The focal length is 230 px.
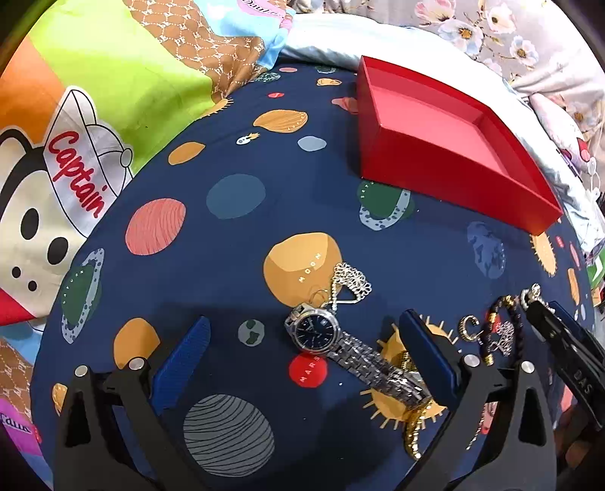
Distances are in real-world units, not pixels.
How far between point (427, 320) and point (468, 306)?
0.039m

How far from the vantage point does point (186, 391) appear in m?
0.090

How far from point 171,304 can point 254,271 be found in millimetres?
52

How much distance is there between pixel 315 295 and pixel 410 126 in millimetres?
231

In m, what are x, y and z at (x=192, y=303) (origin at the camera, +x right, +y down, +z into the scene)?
(-0.060, 0.032, 0.114)

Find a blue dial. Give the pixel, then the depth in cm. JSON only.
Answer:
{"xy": [313, 331], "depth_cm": 10.8}

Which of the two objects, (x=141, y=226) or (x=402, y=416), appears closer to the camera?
(x=402, y=416)

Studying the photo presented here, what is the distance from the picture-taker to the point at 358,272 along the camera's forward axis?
0.132 meters

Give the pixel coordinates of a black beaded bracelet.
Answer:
[503, 321]

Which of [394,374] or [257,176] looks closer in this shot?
[394,374]

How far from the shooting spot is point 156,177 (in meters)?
0.159

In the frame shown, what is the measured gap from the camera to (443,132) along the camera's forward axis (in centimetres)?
23.7

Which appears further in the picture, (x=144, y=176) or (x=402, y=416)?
(x=144, y=176)

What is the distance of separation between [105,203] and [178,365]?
16.7cm

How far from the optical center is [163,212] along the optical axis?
0.464 feet

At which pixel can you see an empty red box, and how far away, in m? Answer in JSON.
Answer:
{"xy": [446, 150], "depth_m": 0.133}

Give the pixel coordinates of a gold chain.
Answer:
(411, 426)

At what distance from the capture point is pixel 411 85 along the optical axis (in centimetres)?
26.9

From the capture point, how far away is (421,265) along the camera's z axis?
0.454ft

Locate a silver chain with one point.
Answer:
[349, 281]

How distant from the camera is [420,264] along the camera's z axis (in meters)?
0.139

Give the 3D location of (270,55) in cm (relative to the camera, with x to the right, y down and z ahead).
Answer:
(-5.3, -31.4, 28.7)
